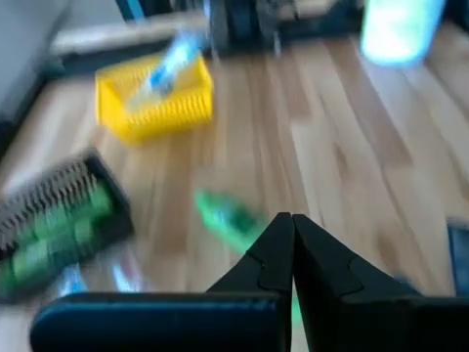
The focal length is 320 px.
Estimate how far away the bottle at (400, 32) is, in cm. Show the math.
Real size: about 10.2 cm
Edge pixels: (362, 32), (434, 32)
Apparent size = 434 - 362 = 72 px
Depth = focal length * real size / apparent size = 320 * 10.2 / 72 = 45.3 cm
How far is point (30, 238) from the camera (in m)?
0.33
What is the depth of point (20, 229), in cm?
34.3
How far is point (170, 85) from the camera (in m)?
0.45
